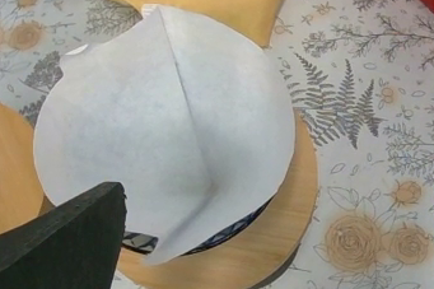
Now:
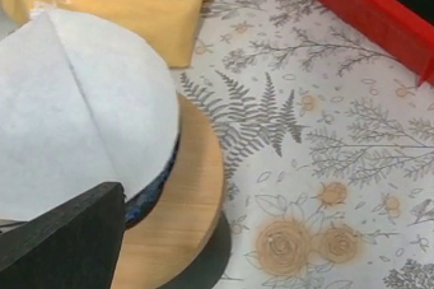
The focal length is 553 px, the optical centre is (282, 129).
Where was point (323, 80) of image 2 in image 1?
[405, 73]
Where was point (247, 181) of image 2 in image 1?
[320, 171]
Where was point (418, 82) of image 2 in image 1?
out of view
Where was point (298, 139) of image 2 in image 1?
[375, 132]
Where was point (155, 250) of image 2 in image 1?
[246, 254]
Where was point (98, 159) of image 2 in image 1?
[191, 154]
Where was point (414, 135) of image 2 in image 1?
out of view
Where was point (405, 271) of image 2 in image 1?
out of view
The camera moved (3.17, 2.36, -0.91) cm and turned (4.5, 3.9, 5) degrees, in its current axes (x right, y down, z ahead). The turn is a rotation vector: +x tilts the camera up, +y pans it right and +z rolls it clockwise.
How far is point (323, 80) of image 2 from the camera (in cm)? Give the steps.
Match in image 1: (405, 73)
Lens distortion: small
With the camera's turn undone = (405, 73) rotated by (-4.5, -3.9, -5) degrees = (362, 108)
Disparity in x = 362 - 323 = 39 px
Pixels from centre = 362 - 282 = 80 px
Depth = (focal length · move right - pixels from centre · move ahead) / disparity = (553 · 3.17 - 80 · (-0.91)) / 39 = (1753.01 - (-72.8)) / 39 = 1825.81 / 39 = 46.8 cm
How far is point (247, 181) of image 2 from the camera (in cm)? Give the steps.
Match in image 1: (320, 171)
Lens distortion: small
With the camera's turn undone = (320, 171) rotated by (-4.5, -3.9, -5) degrees = (288, 213)
Disparity in x = 288 - 247 = 41 px
Pixels from centre = 288 - 282 = 6 px
Depth = (focal length · move right - pixels from centre · move ahead) / disparity = (553 · 3.17 - 6 · (-0.91)) / 41 = (1753.01 - (-5.46)) / 41 = 1758.47 / 41 = 42.9 cm
